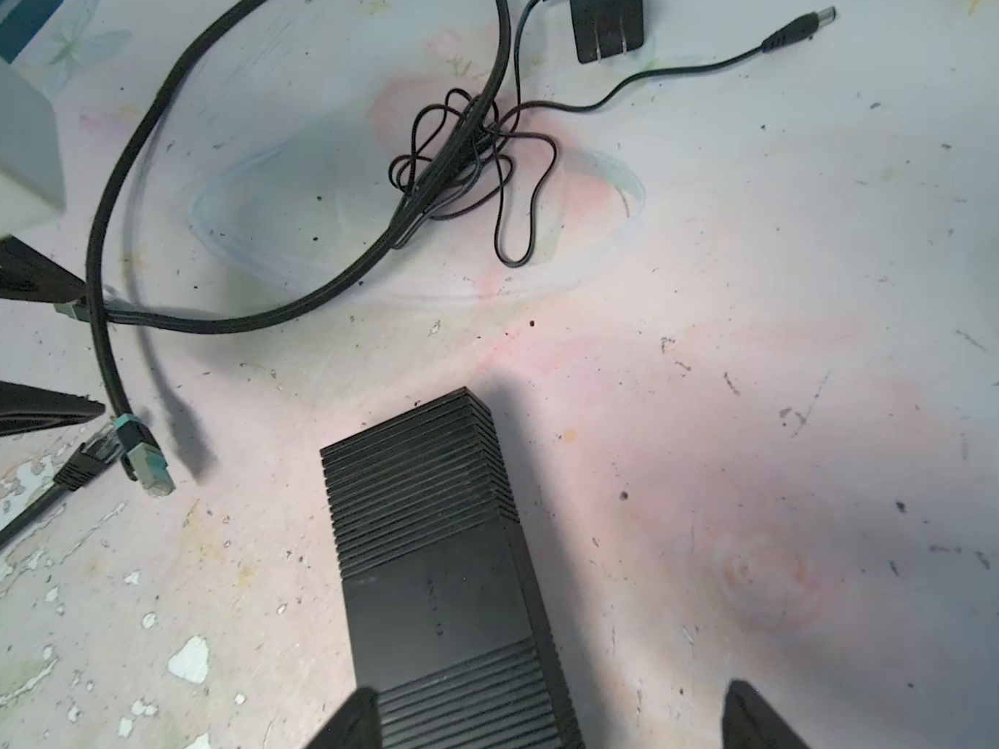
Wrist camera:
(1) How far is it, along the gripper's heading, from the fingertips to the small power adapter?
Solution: 24.0 centimeters.
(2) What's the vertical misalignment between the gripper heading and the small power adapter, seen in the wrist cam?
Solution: Up 14.8 centimeters.
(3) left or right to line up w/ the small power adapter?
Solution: Right.
